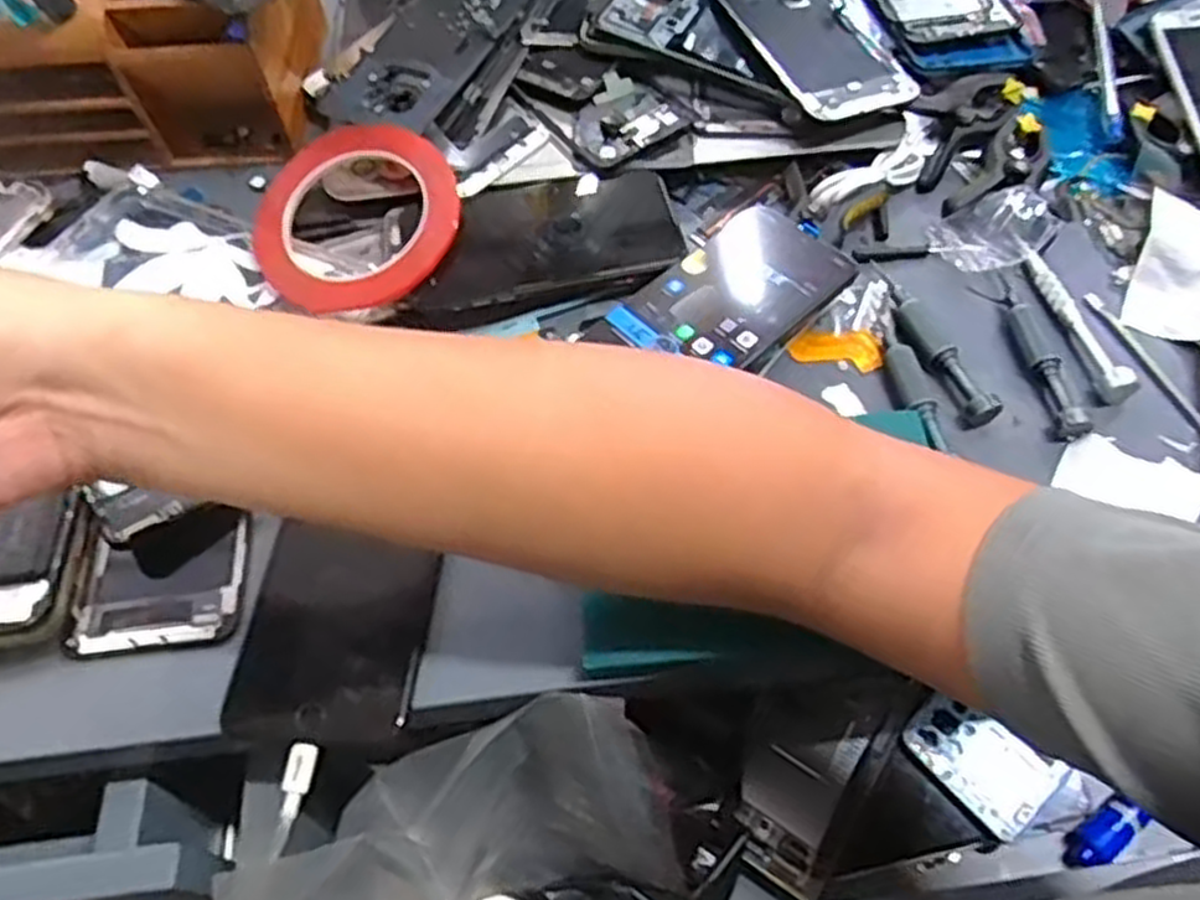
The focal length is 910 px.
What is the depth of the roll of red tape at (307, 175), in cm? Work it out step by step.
Edges: (254, 220), (460, 220)
Real size ~ 11.1 cm
Size in pixels = 460 - 254 = 206 px
Depth = focal length * real size / size in pixels = 910 * 11.1 / 206 = 49.0 cm
